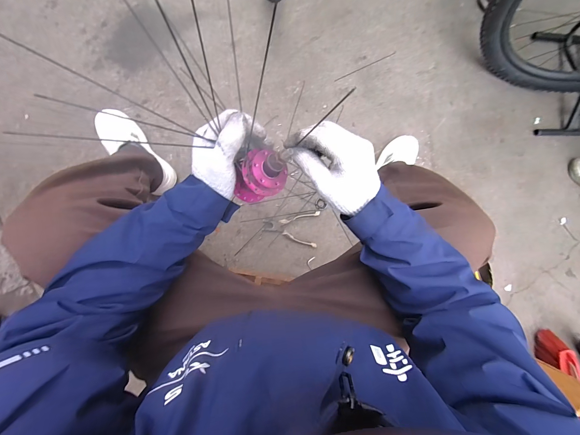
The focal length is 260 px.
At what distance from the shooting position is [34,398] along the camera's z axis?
0.21 m

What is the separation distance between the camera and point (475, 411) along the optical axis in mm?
227

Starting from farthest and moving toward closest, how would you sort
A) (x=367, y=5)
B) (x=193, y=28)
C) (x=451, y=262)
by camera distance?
(x=367, y=5)
(x=193, y=28)
(x=451, y=262)

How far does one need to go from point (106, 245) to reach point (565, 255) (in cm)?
145.5

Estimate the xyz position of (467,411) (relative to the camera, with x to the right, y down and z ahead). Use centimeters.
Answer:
(15.6, 17.1, 23.0)

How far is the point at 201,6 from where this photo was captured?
831mm

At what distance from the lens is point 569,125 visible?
1.03m

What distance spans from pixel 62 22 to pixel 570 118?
1.79 meters

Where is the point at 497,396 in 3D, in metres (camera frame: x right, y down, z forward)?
(0.186, 0.161, 0.235)

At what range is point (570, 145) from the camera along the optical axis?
1035 millimetres

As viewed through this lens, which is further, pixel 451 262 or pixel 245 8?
pixel 245 8

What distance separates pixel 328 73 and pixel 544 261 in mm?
1081

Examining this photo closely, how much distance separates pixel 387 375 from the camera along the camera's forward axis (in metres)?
0.24

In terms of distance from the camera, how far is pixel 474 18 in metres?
0.98

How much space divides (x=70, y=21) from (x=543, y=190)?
171.7cm

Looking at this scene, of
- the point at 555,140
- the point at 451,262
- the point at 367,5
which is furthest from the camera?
the point at 555,140

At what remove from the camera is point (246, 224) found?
0.85 m

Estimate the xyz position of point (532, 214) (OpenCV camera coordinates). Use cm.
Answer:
(93.4, -1.3, 100.8)

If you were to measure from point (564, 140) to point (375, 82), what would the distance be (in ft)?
2.61

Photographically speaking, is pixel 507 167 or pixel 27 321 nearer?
pixel 27 321

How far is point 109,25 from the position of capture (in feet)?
2.59

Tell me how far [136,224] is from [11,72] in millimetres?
827

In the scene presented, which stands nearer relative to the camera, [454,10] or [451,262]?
[451,262]
